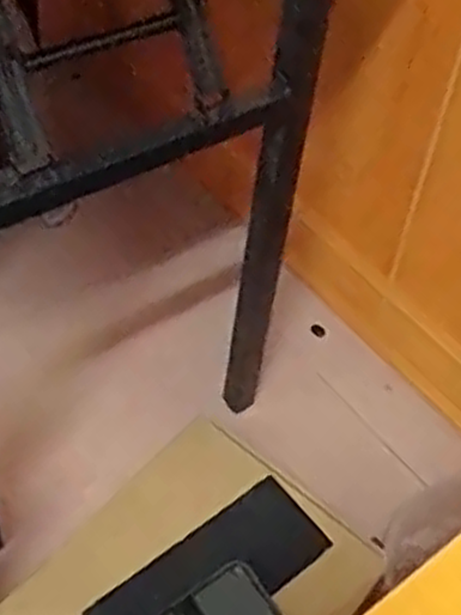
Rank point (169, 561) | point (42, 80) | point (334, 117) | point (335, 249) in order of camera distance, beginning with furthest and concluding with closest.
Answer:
point (335, 249), point (334, 117), point (169, 561), point (42, 80)

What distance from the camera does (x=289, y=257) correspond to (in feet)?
4.011

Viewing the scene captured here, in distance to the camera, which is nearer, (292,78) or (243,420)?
(292,78)

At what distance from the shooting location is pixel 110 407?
3.765 feet

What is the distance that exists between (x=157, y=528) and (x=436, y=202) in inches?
18.99

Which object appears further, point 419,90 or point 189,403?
point 189,403

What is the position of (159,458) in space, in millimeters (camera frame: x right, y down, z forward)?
(-78, 165, 988)

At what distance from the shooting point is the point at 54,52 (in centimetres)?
63.2

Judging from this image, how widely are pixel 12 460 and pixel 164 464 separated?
0.225m

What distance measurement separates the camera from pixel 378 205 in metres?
1.095

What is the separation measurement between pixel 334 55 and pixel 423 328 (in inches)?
14.74

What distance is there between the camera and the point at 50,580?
0.901 m

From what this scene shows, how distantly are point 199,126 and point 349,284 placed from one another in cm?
51.8

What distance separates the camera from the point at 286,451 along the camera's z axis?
115.7 cm

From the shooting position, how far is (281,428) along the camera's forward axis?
3.869ft

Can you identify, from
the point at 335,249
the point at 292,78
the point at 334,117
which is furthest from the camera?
the point at 335,249

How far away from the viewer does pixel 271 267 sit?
0.964 meters

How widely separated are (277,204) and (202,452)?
0.300 metres

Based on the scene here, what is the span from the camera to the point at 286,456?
1.153m

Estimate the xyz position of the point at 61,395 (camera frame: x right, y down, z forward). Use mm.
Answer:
(-219, 111, 1143)

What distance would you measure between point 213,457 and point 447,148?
0.432 meters

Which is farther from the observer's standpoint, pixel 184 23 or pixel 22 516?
pixel 22 516

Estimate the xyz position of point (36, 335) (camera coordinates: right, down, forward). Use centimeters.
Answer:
(-26.2, 3.6, 118.1)
